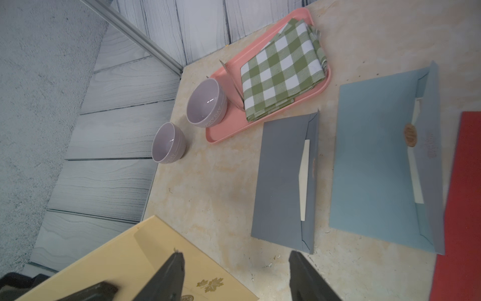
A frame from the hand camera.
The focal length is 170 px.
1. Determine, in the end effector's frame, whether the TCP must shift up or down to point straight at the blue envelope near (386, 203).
down
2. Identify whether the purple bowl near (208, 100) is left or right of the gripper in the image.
left
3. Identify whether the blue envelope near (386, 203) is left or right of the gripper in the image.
right
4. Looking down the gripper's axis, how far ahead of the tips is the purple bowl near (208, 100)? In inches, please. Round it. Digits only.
16
